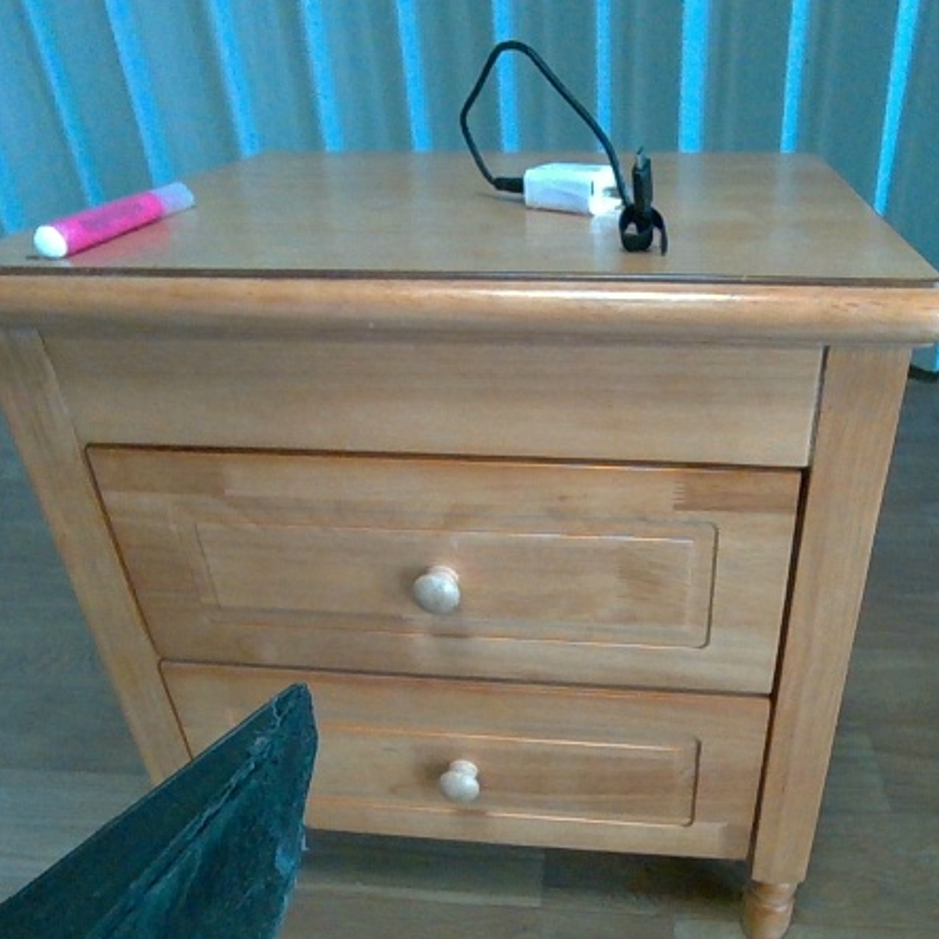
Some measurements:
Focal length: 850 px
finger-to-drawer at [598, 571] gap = 35cm
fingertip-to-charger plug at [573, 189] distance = 43cm
